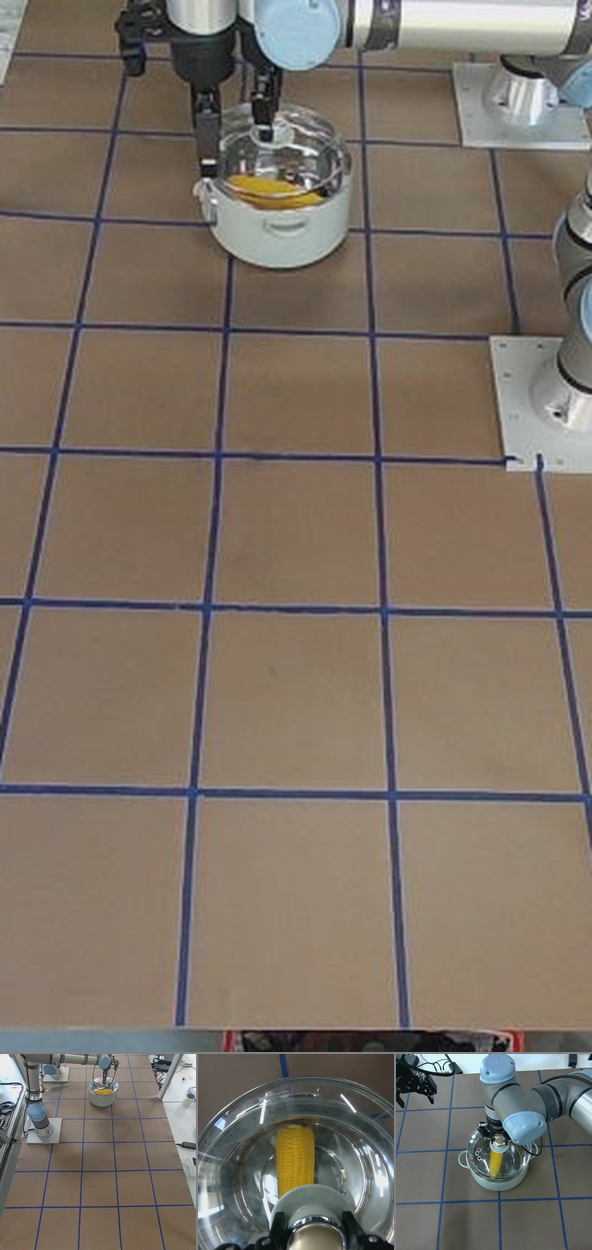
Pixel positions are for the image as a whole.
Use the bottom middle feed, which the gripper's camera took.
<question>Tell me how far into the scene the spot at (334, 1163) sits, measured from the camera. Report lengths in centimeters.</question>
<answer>It's about 29.6 cm away.</answer>
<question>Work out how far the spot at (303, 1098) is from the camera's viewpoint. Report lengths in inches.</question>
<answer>Approximately 7.5 in.</answer>
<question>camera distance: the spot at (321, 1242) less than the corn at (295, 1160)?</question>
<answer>yes</answer>
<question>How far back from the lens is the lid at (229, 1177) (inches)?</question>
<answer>The camera is 8.7 in from the lid at (229, 1177).</answer>
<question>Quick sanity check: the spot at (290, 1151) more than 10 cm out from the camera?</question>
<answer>yes</answer>
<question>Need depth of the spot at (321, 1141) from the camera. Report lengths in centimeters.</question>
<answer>28.2 cm from the camera.</answer>
